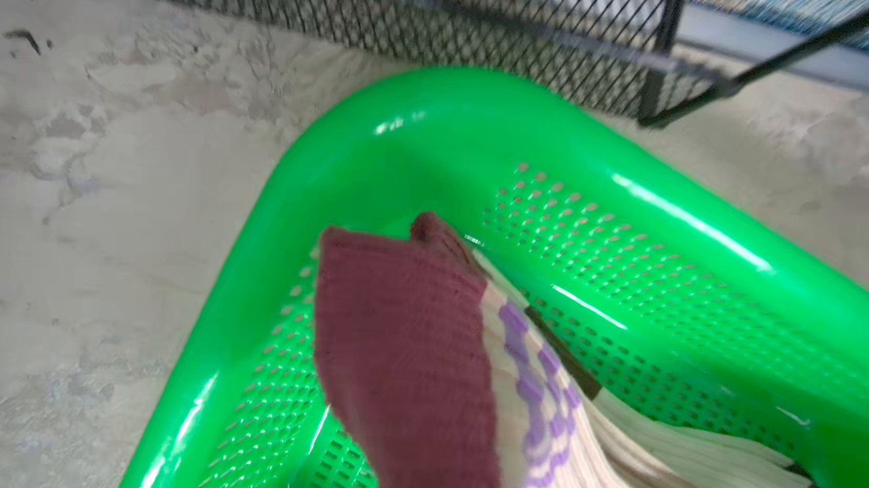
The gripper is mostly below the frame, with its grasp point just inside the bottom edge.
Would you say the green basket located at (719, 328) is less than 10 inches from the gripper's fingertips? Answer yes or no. Yes.
